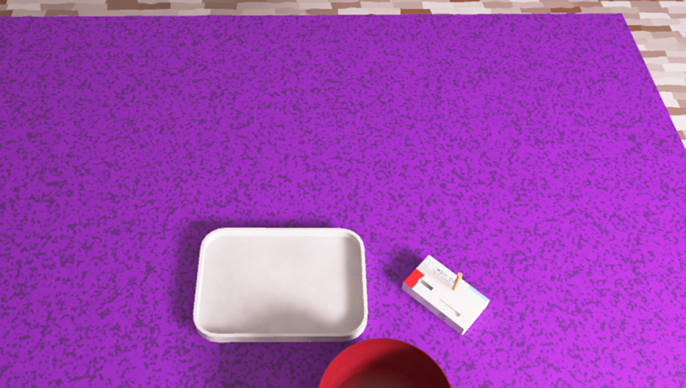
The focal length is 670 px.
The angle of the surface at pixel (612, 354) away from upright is 90 degrees.
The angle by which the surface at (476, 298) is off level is 0 degrees.
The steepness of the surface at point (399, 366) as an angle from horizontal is 70 degrees.
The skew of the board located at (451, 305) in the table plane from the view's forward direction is 53 degrees.
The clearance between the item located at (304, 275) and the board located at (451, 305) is 4.6 centimetres.
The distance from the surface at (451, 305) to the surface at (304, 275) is 18.5 centimetres.
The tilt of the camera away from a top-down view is 35 degrees.
